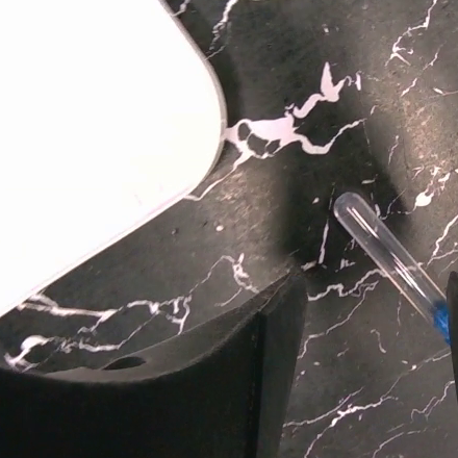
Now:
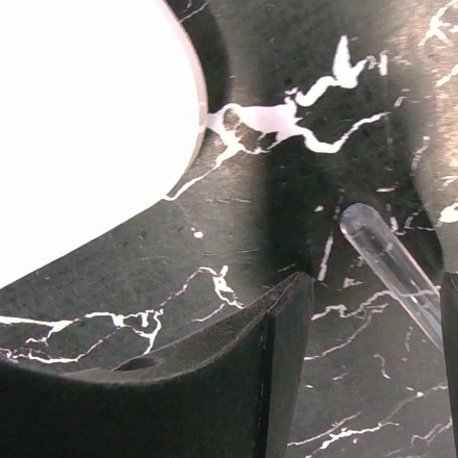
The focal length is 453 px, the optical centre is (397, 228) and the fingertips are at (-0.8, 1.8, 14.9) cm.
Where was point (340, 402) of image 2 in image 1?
[345, 378]
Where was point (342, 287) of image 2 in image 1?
[339, 268]
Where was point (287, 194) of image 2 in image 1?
[290, 189]
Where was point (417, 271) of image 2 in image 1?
[402, 250]
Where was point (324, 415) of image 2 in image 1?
[330, 392]
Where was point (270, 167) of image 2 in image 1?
[275, 167]
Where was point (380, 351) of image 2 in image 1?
[375, 326]
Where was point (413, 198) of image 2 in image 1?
[391, 187]
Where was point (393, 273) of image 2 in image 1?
[381, 253]
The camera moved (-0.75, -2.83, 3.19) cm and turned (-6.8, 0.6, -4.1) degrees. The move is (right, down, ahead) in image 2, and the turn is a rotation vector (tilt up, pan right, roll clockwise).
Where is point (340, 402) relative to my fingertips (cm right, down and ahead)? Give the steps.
Match in image 1: (345, 378)
Lens distortion: small
Without the rotation = (345, 378) rotated by (6.8, -0.6, 4.1) degrees = (333, 316)
Shift in y = 316 - 402 = -86 px
Pixels from centre = 316 - 228 = 88 px
Depth = (focal length · move down - pixels from centre · move ahead) / shift = (453 · (-2.83) - 88 · 3.19) / (-86) = (-1281.99 - 280.72) / (-86) = -1562.71 / (-86) = 18.2 cm
Right of the camera = (x - centre x) · depth / focal length = (340 - 397) · 18.2 / 453 = -2.3 cm
Down from the camera = (y - centre y) · depth / focal length = (402 - 228) · 18.2 / 453 = 7.0 cm
From the fingertips = (right, down, depth) - fingertips = (-2.3, 7.0, 18.2) - (-0.8, 1.8, 14.9) = (-1.5, 5.2, 3.3) cm
Is that point where the fingertips would close? no
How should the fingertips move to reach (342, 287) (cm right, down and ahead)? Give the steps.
Match in image 1: (339, 268)
Lens distortion: small
Without the rotation = (339, 268) rotated by (6.8, -0.6, 4.1) degrees = (334, 210)
Shift in y = 210 - 287 = -77 px
Pixels from centre = 210 - 228 = -18 px
Depth = (focal length · move down - pixels from centre · move ahead) / shift = (453 · (-2.83) - (-18) · 3.19) / (-77) = (-1281.99 - (-57.42)) / (-77) = -1224.57 / (-77) = 15.9 cm
Right of the camera = (x - centre x) · depth / focal length = (342 - 397) · 15.9 / 453 = -1.9 cm
Down from the camera = (y - centre y) · depth / focal length = (287 - 228) · 15.9 / 453 = 2.1 cm
From the fingertips = (right, down, depth) - fingertips = (-1.9, 2.1, 15.9) - (-0.8, 1.8, 14.9) = (-1.1, 0.3, 1.0) cm
Is that point where the fingertips would close? yes
